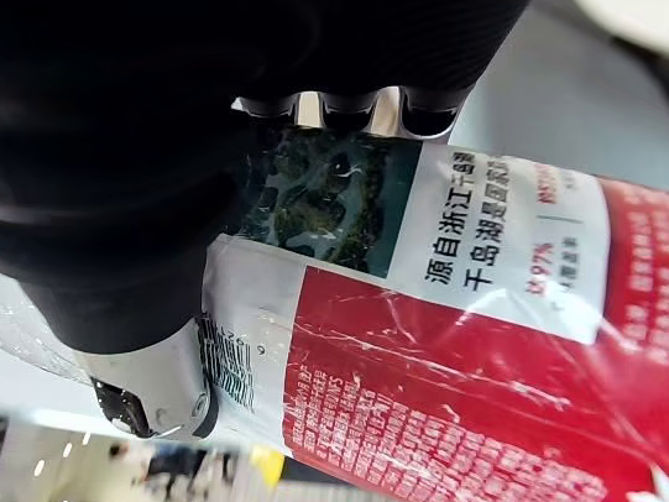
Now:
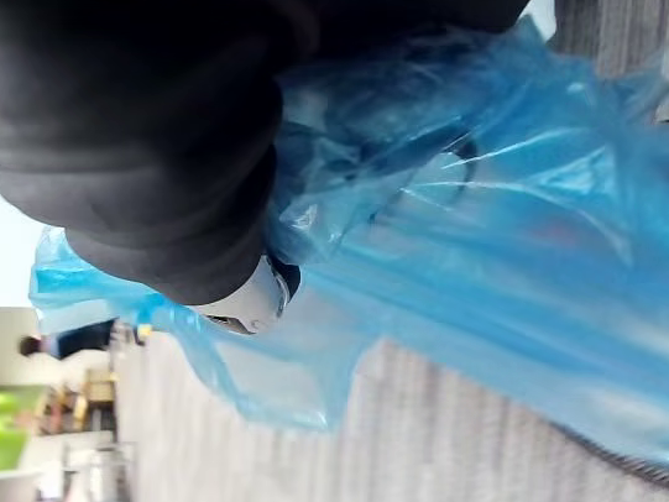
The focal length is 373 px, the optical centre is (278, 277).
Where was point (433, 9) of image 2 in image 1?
out of view
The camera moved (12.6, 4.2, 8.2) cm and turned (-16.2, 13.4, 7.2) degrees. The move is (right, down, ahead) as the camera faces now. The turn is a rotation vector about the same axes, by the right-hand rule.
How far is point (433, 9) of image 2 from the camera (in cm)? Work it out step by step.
In image 1: out of view, so can't triangulate
Depth ≈ 13.3 cm
